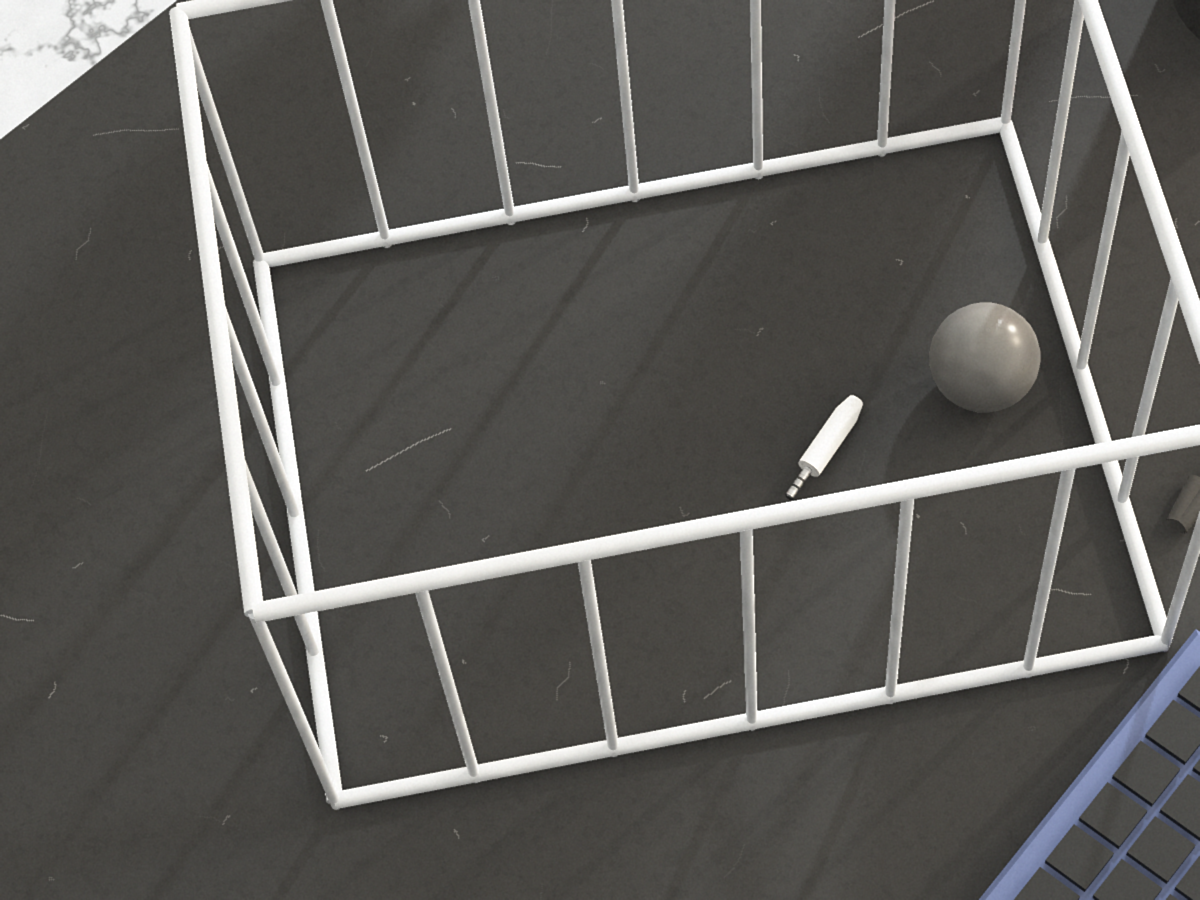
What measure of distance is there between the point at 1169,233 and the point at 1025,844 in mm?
211

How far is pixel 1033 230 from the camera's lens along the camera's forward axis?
3.249 ft

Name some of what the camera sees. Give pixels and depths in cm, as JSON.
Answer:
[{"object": "ball", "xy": [984, 357], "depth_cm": 93.0}]

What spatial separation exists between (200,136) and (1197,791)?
391mm

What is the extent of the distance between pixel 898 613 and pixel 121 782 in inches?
10.99

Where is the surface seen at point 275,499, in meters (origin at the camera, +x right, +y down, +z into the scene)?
(-0.119, 0.018, 0.963)

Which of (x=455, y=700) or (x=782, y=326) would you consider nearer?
(x=455, y=700)

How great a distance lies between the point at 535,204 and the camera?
1.01m

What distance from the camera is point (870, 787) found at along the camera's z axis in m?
0.90

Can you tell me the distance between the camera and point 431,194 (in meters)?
1.02

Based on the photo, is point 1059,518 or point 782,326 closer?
point 1059,518

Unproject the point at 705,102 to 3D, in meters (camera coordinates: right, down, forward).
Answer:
(0.042, -0.137, 1.034)

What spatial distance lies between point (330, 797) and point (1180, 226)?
1.263 feet

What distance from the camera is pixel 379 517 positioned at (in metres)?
0.96

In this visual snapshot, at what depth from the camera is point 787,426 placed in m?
0.96

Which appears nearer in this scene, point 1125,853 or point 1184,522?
point 1125,853

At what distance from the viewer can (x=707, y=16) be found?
1.05 m

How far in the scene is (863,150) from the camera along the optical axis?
1.01m
